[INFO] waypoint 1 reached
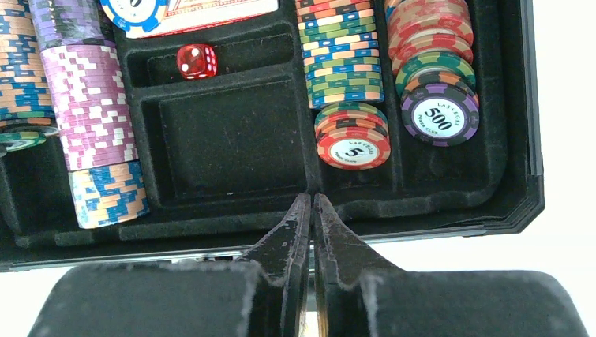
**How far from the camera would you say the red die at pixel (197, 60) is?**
0.192 m.

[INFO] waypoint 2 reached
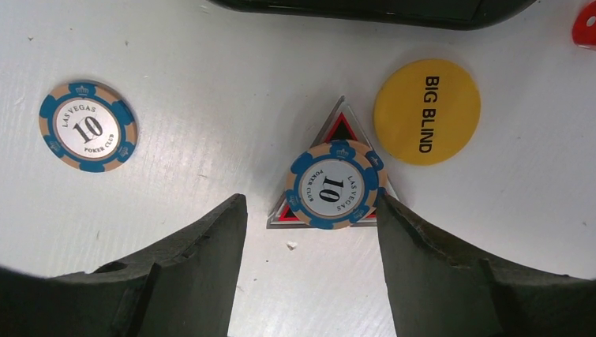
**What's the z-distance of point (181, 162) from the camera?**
0.160 m.

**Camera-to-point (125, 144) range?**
0.155 m.

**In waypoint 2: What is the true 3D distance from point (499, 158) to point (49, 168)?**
0.212 m.

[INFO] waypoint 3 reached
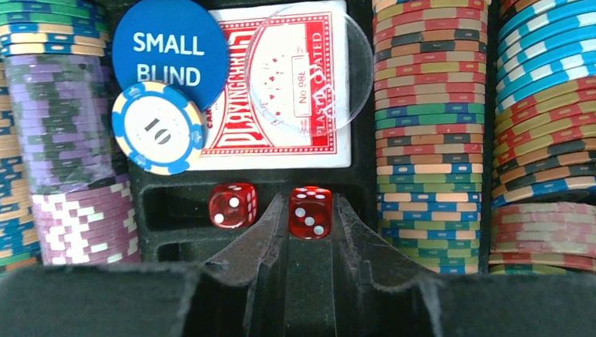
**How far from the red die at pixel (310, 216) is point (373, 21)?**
0.079 m.

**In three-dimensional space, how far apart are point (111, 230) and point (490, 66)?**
0.166 m.

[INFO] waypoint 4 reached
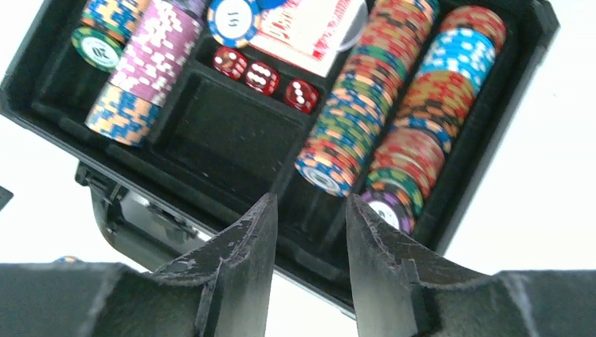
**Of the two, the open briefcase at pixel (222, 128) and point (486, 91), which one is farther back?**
The open briefcase at pixel (222, 128).

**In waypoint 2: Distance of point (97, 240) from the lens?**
0.176 m.

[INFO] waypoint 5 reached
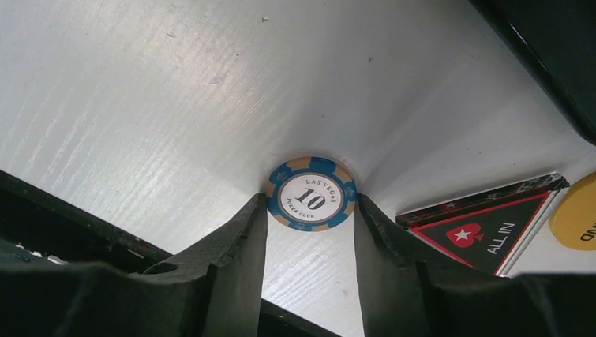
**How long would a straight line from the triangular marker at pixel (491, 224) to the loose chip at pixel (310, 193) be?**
0.080 m.

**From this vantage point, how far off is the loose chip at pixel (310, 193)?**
0.141 m.

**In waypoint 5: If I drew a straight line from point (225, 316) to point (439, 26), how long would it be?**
0.103 m.

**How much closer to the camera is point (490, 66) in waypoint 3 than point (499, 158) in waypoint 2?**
0.039 m.

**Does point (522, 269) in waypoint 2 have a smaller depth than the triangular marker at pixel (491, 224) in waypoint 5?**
Yes.

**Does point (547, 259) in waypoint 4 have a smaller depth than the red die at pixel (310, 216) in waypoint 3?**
No.

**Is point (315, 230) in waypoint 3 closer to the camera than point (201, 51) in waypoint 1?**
Yes.

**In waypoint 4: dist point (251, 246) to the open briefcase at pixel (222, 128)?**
0.188 m.

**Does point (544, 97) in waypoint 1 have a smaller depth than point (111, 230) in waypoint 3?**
No.

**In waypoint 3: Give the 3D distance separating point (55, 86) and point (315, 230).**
0.115 m.

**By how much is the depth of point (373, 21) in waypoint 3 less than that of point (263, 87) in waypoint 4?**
0.126 m.

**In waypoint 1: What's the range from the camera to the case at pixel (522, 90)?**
0.144 m.

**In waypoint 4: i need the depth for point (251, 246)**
0.088 m.

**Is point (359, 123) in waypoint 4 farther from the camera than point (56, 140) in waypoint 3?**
Yes.

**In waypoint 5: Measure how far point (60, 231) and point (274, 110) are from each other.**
0.139 m.

